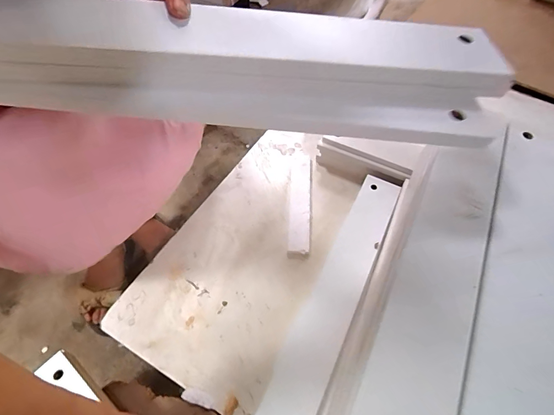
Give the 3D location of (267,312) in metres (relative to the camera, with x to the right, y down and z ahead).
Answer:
(-0.017, 0.203, 0.611)

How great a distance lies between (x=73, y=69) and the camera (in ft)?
0.865

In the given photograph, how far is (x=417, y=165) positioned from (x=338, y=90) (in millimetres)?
442

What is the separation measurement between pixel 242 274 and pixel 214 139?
551 mm

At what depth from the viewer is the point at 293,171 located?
2.641 feet

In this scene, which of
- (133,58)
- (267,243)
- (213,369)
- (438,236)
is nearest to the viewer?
(133,58)

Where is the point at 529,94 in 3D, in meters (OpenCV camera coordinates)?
(0.772, -0.345, 0.913)

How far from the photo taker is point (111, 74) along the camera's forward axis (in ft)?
0.867

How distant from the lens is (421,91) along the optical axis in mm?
272

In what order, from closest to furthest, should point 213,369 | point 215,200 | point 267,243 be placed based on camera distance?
point 213,369 < point 267,243 < point 215,200

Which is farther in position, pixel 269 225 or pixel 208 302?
pixel 269 225

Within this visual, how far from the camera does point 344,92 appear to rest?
0.878 feet

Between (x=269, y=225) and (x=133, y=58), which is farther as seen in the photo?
(x=269, y=225)

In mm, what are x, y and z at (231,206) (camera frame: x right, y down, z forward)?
(-105, -2, 757)

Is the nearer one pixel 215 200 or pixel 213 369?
pixel 213 369

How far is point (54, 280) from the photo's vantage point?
78.8 centimetres

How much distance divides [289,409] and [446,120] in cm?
44.7

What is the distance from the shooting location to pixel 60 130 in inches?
16.31

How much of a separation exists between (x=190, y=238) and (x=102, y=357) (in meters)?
0.305

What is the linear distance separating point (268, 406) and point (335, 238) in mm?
342

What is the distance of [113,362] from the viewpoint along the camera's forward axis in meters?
0.685

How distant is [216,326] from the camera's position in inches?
23.67

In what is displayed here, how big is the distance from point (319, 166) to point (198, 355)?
20.04 inches
